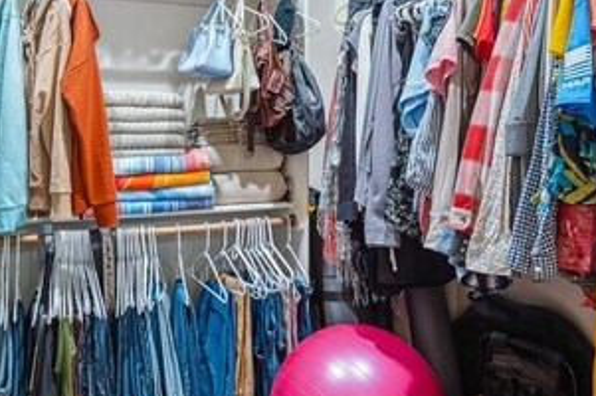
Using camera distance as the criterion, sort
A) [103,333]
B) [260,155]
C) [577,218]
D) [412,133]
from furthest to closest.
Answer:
[260,155], [103,333], [412,133], [577,218]

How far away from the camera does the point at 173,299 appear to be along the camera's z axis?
7.77 feet

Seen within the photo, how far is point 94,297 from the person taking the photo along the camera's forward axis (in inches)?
85.1

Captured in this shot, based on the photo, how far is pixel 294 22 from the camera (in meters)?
2.41

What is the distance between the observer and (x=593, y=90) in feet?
4.14

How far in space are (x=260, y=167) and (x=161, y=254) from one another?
0.57 meters

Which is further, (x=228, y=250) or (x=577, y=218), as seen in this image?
(x=228, y=250)

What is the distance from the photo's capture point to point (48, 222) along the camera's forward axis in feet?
7.01

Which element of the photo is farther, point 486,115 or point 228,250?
point 228,250

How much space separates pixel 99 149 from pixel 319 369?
1.03 meters

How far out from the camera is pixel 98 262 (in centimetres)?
221

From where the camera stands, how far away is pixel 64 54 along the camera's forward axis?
6.32 ft

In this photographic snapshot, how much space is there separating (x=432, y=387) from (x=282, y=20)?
1459 millimetres

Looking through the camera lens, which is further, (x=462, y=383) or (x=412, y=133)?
(x=462, y=383)

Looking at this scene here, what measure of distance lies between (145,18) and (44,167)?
90 cm

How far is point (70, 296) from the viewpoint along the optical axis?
2114 millimetres

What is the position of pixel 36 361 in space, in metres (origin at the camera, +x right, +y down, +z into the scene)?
(-0.90, 0.55, 2.04)

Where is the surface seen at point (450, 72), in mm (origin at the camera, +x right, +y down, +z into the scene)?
(416, -353, 1656)

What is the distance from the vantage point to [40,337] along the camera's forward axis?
2045mm

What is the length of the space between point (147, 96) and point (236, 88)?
1.20ft

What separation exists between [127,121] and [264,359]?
1090 millimetres

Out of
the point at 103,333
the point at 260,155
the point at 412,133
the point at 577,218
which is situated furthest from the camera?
the point at 260,155

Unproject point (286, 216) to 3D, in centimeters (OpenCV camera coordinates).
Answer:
(-6, 7, 264)
